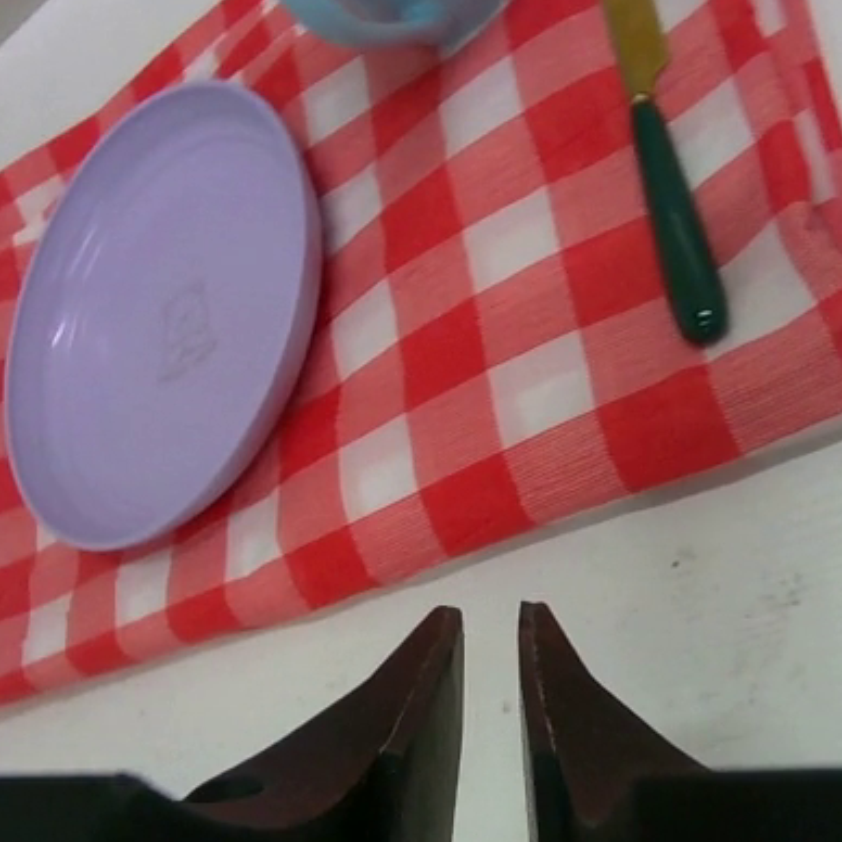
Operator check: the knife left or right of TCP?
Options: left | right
right
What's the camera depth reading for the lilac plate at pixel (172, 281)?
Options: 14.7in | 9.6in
14.7in
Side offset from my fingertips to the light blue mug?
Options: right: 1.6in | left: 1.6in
left: 1.6in
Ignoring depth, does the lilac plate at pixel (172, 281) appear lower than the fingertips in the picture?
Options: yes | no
no
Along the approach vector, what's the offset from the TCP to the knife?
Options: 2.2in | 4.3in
4.3in
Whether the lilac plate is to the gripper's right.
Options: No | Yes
No
